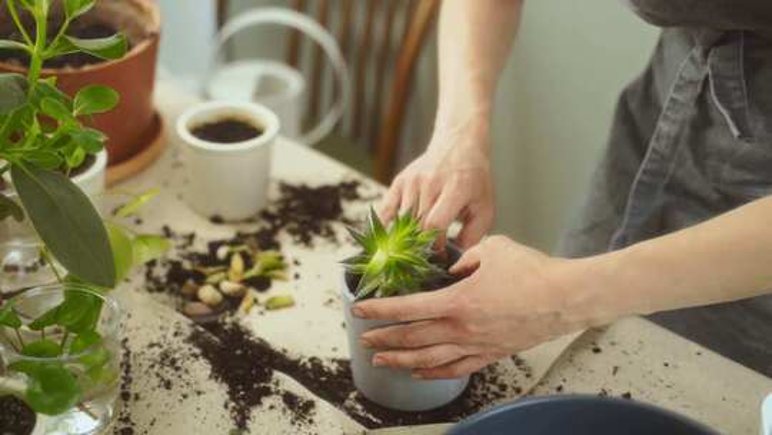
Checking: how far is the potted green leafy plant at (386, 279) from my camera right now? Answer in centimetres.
It's about 110.3 cm away.
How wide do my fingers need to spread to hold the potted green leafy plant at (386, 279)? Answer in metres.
I'd estimate 0.085 m.
